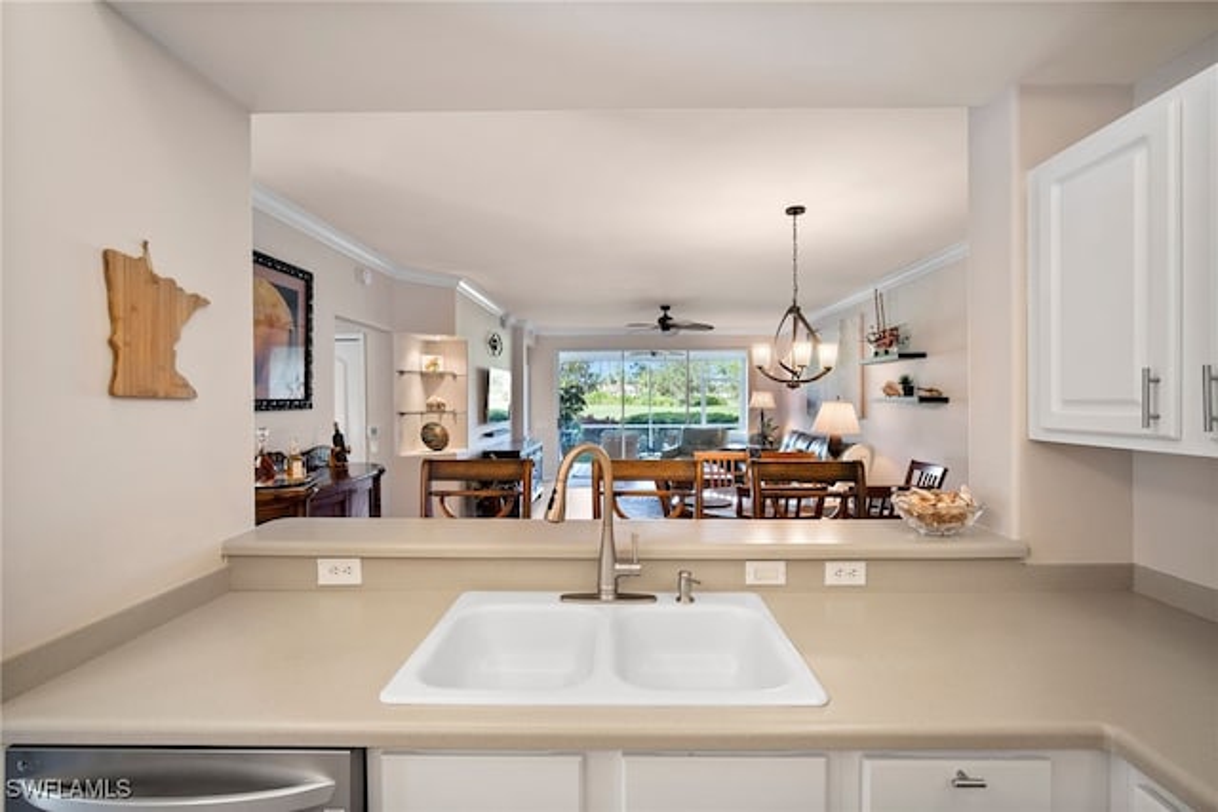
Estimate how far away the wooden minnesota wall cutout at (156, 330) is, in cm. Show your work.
Opposite edges: (145, 240), (154, 400)
Real span ~ 36.2 cm
Span in the image = sqrt((154 - 145)**2 + (400 - 240)**2) = 160 px
Focal length ~ 580 px
Distance = focal length * real span / span in the image = 580 * 36.2 / 160 = 131.2 cm
